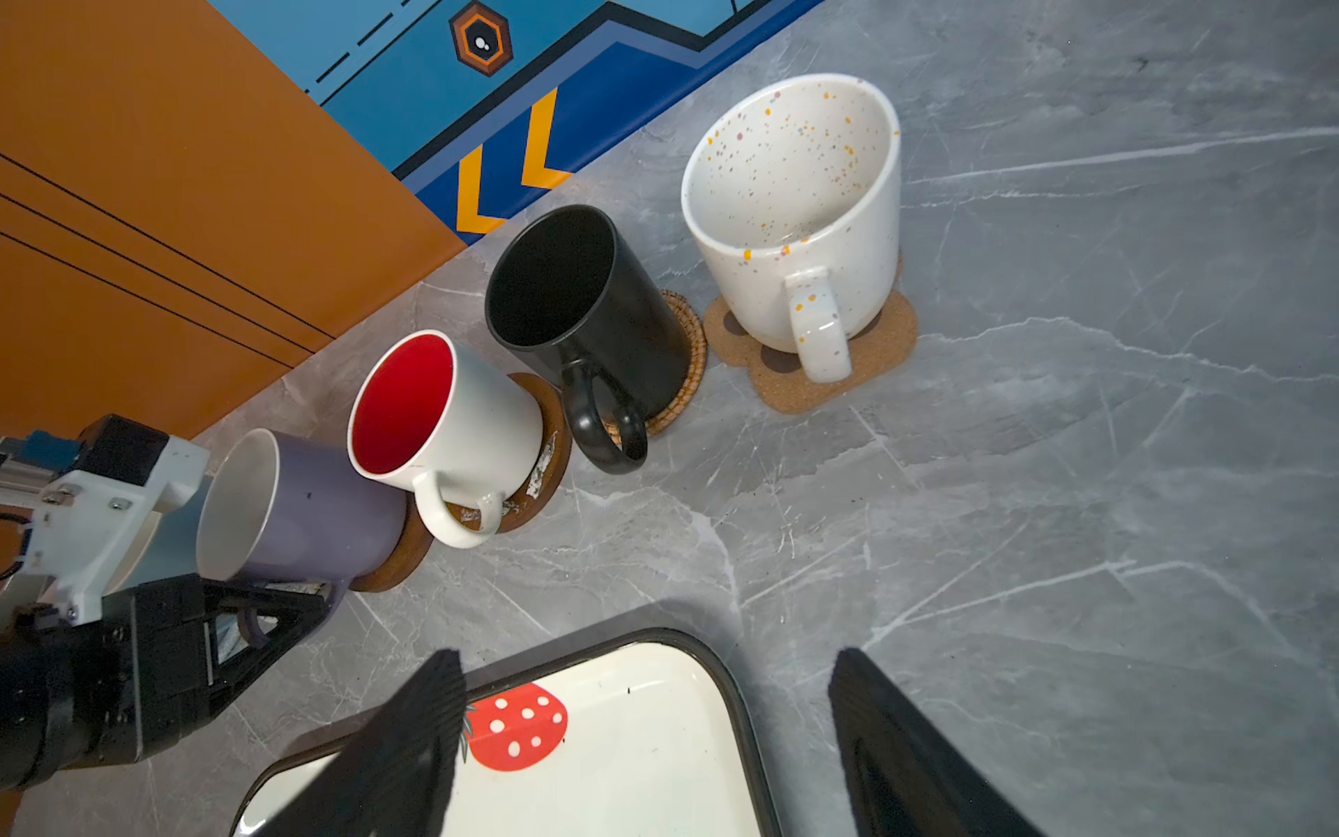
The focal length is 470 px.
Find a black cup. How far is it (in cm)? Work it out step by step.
Pixel: (611, 329)
Edges: (544, 377), (656, 290)
Span in the image = sqrt((656 - 544)^2 + (377 - 290)^2) = 142 px
Physical span ≈ 7.2 cm
Distance from the camera = focal length * physical span / span in the image = 470 * 7.2 / 142 = 23.8 cm
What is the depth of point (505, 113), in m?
0.412
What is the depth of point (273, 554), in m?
0.270
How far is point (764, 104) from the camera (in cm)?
21.8
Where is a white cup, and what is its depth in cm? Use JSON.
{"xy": [443, 423], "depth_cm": 24.3}
